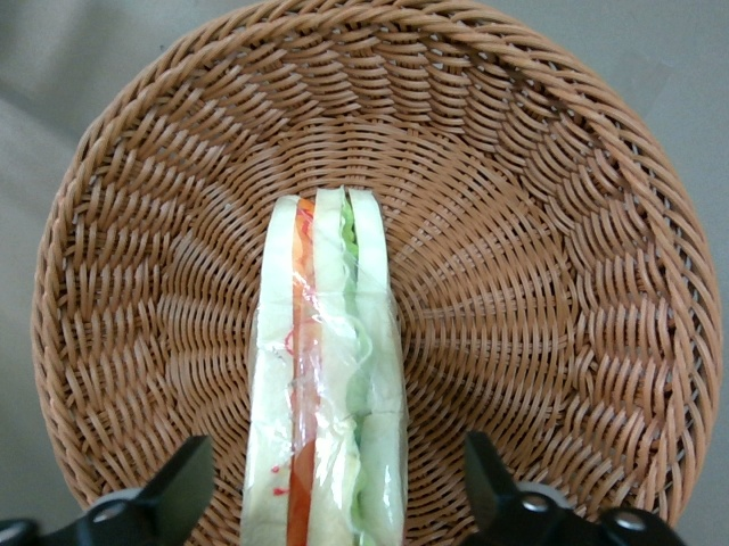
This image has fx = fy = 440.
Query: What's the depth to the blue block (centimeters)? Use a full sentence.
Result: I'd need a view that shows the blue block, and this one doesn't.
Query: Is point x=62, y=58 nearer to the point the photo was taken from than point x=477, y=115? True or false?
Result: False.
